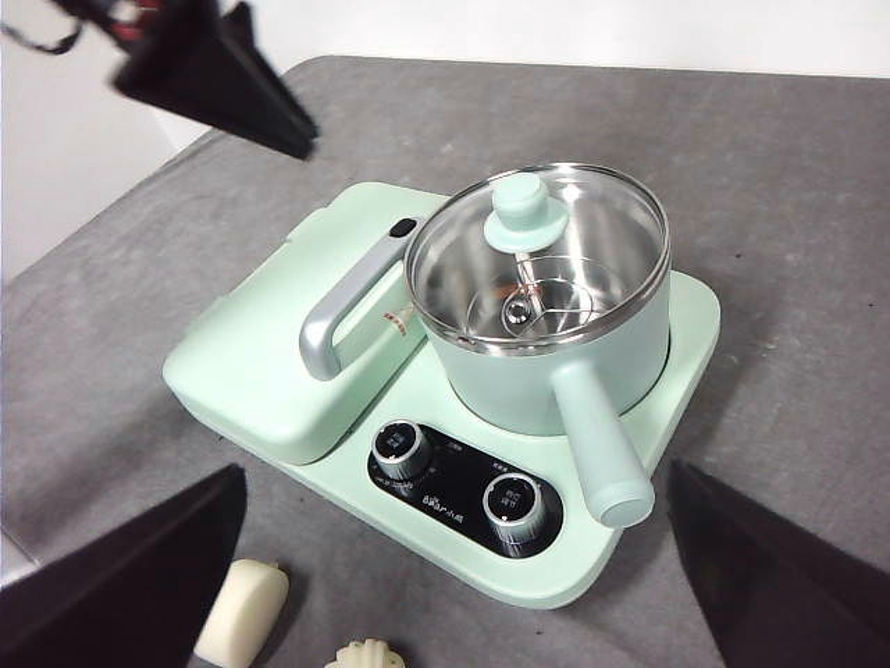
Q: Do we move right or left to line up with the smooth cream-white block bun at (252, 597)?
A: Left
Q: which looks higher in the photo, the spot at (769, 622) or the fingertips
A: The fingertips
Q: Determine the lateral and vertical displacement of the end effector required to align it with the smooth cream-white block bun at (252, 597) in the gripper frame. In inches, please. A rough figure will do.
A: Left: 5 in, down: 9 in
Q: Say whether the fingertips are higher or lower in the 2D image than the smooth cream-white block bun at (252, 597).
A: Higher
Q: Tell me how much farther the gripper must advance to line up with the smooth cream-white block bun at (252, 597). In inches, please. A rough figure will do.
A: About 8 in
